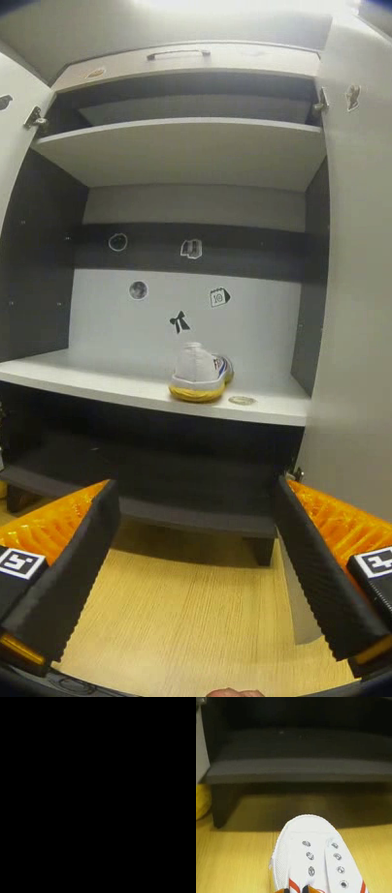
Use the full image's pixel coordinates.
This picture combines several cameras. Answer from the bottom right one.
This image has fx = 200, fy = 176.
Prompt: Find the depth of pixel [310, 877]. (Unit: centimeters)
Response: 14.7

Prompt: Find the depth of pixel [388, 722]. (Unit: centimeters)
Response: 44.9

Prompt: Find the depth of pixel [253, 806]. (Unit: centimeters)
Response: 38.5

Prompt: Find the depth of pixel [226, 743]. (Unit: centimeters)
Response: 31.6

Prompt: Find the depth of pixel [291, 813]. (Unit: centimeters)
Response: 37.0

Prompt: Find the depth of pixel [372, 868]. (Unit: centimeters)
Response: 25.9

